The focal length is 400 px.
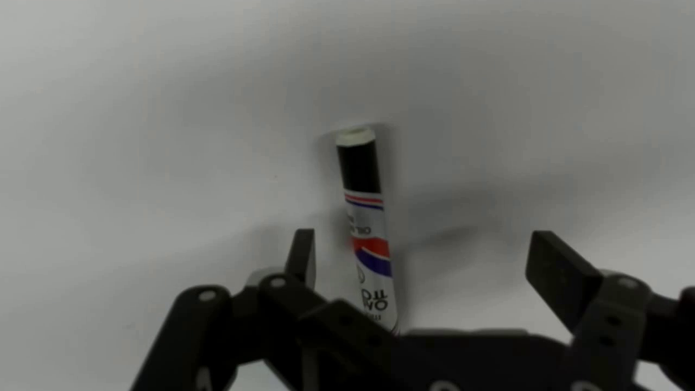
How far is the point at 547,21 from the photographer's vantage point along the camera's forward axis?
6.02 inches

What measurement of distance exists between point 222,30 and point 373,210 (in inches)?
3.54

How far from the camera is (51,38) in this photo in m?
0.147

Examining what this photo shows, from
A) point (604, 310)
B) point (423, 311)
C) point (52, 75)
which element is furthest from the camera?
point (423, 311)

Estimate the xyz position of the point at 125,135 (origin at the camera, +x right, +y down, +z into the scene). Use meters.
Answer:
(-0.091, -0.025, 0.161)

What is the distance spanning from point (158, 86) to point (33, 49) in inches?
1.77

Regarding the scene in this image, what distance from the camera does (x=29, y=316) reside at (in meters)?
0.191

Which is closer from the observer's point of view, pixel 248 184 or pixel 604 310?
pixel 604 310

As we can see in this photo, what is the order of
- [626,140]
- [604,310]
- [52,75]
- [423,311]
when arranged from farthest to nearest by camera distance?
[423,311], [626,140], [52,75], [604,310]

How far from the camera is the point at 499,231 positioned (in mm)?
186

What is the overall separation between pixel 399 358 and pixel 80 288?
0.174 metres

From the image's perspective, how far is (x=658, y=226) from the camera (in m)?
0.189

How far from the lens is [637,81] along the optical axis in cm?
16.3

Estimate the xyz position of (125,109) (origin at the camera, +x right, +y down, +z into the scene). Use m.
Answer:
(-0.089, -0.035, 0.158)

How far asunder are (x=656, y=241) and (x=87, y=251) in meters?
0.266

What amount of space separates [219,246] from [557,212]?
0.156m

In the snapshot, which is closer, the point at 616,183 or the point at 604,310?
the point at 604,310

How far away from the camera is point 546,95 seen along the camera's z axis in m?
0.164

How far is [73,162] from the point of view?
6.47 inches

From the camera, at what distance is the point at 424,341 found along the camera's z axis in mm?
93

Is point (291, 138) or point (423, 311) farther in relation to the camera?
point (423, 311)

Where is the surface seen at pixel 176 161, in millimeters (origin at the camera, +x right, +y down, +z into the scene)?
(-72, -15, 166)

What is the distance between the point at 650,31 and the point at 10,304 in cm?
30.2
